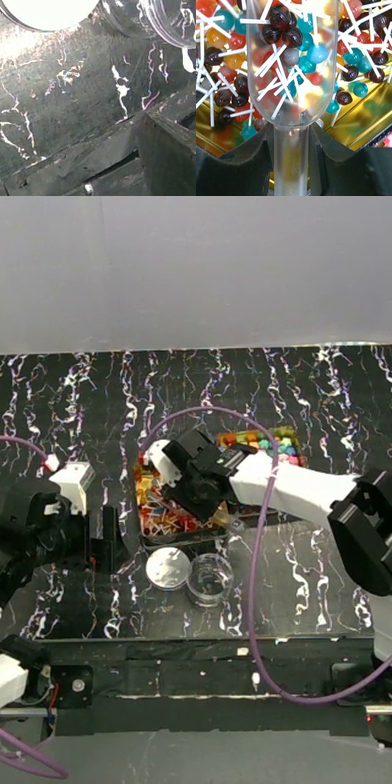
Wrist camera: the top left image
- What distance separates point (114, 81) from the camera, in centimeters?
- 34.3 cm.
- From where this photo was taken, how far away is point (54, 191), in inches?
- 13.5 in.
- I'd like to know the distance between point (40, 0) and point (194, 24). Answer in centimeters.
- 14.1 cm.
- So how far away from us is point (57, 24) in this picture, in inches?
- 11.6 in.
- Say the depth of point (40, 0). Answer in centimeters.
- 28.6 cm.
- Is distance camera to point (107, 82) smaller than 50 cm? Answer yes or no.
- Yes.
